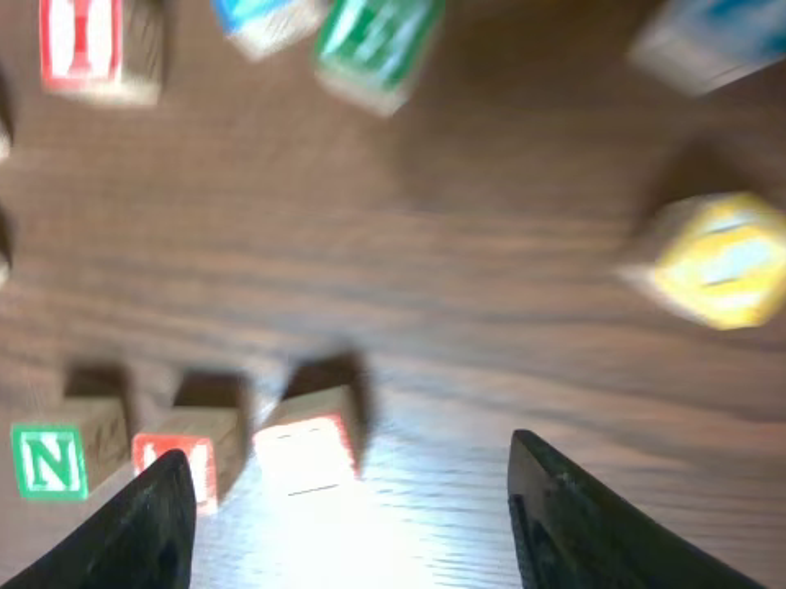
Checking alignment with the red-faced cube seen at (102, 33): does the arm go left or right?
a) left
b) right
a
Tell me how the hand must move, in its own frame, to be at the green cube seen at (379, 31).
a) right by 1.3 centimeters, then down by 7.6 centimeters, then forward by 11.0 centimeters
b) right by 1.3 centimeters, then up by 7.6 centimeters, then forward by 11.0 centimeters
b
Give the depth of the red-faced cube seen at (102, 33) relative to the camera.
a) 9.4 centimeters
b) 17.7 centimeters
b
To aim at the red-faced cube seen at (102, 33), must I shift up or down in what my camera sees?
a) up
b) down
a
